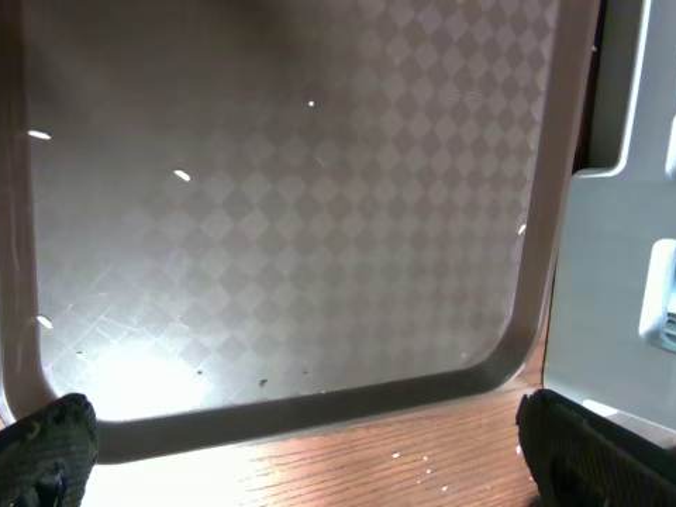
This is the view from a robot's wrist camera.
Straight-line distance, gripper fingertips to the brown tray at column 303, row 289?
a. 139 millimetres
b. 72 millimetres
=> a. 139 millimetres
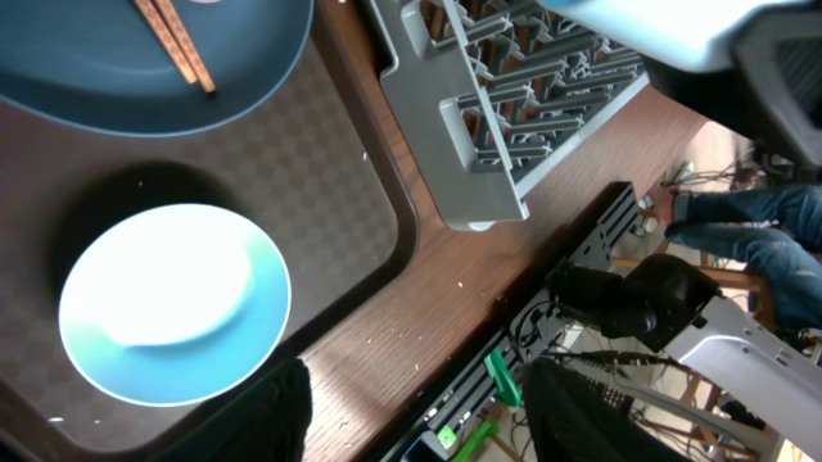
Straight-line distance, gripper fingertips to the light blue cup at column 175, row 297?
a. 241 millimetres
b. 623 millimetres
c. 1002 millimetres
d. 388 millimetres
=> a. 241 millimetres
